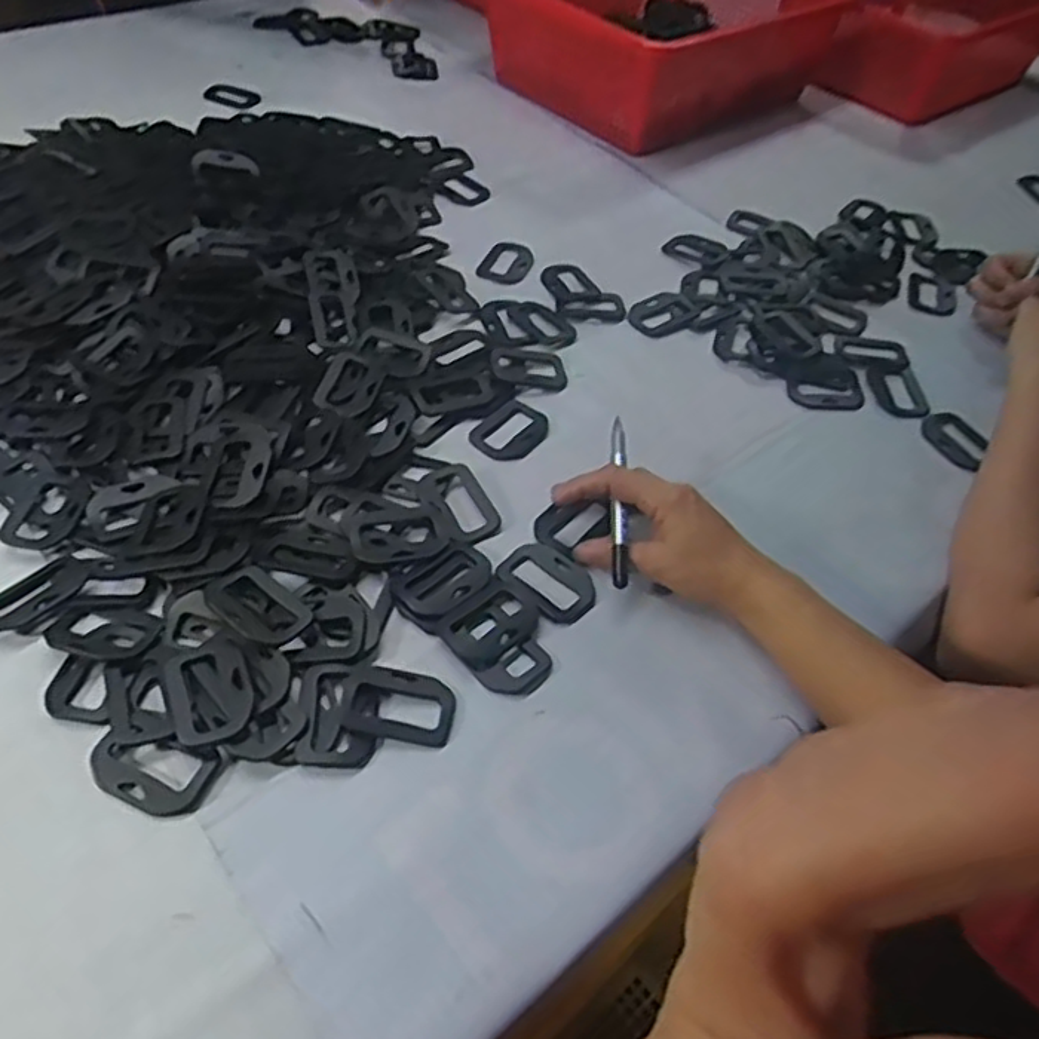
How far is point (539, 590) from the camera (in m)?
0.537
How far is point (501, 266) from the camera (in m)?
0.777
